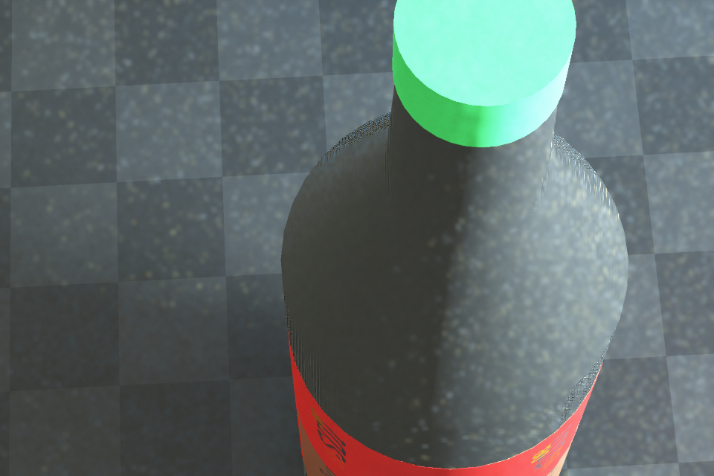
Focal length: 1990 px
<question>the depth at the bottle at column 454, row 259?</question>
<answer>Roughly 38.3 centimetres from the viewpoint.</answer>
<question>Please tell me the depth of point column 15, row 85 as seen from the camera.</question>
<answer>It's 65.4 centimetres away.</answer>
<question>Please report the distance between the lens and point column 306, row 448.</question>
<answer>I'd estimate 53.0 centimetres.</answer>
<question>Give me the depth of point column 603, row 196.</question>
<answer>About 42.9 centimetres.</answer>
<question>In three-dimensional space, how far apart are the bottle at column 454, row 259 and point column 326, row 119?</question>
<answer>That's roughly 27.1 centimetres.</answer>
